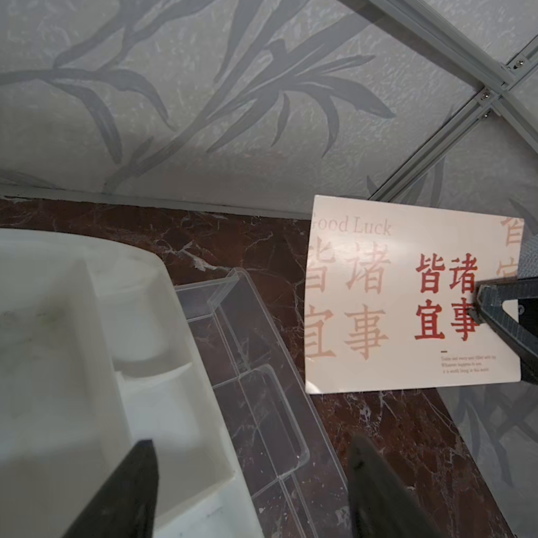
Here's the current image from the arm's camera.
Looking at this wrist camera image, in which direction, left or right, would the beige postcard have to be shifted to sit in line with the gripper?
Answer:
Left.
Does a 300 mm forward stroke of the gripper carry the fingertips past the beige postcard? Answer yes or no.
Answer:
Yes.
